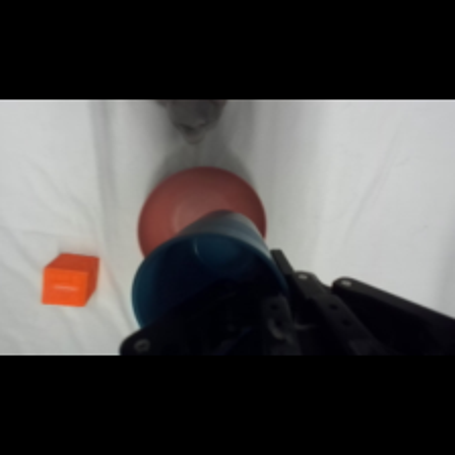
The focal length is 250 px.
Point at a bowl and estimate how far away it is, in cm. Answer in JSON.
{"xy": [200, 208], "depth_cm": 37.8}
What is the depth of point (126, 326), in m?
0.413
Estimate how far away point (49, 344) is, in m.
0.401
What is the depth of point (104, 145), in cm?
33.7
